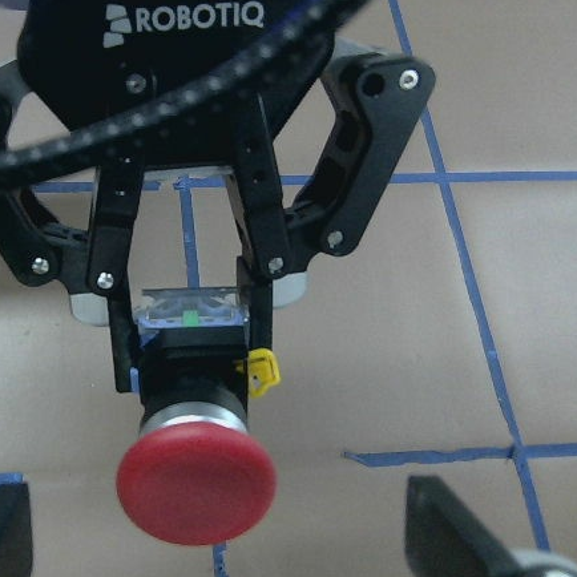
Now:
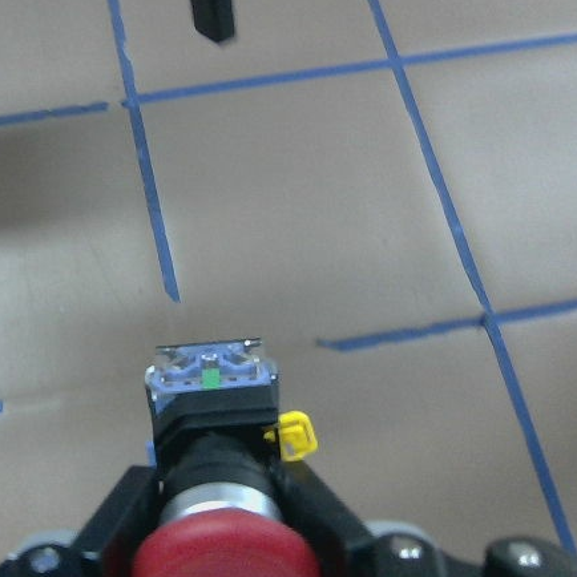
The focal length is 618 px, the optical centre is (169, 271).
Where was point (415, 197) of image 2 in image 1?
[453, 315]
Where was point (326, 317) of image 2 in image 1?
[355, 427]
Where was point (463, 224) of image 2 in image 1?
[498, 348]
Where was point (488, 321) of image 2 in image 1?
[517, 453]
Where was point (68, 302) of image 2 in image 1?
[100, 379]
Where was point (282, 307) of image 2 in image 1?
[312, 411]
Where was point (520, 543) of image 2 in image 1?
on the gripper
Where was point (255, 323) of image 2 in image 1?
[284, 425]
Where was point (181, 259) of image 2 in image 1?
hidden
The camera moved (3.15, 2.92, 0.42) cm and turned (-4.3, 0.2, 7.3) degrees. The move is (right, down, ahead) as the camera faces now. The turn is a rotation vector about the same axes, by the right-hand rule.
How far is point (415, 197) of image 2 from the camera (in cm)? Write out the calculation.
Match in image 1: (453, 315)
Lens distortion: small
Corrected for the turn = (453, 315) rotated by (4.3, -0.2, -7.3) degrees = (451, 232)
Shift in x = 451 - 415 = 36 px
Pixels from centre = 451 - 169 = 282 px
Depth = (focal length × move right - pixels from centre × move ahead) / shift = (618 × 3.15 - 282 × 0.42) / 36 = (1946.7 - 118.44) / 36 = 1828.26 / 36 = 50.8 cm
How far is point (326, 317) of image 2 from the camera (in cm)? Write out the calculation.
Match in image 1: (355, 427)
Lens distortion: small
Corrected for the turn = (355, 427) rotated by (4.3, -0.2, -7.3) degrees = (365, 354)
Shift in x = 365 - 326 = 39 px
Pixels from centre = 365 - 169 = 196 px
Depth = (focal length × move right - pixels from centre × move ahead) / shift = (618 × 3.15 - 196 × 0.42) / 39 = (1946.7 - 82.32) / 39 = 1864.38 / 39 = 47.8 cm
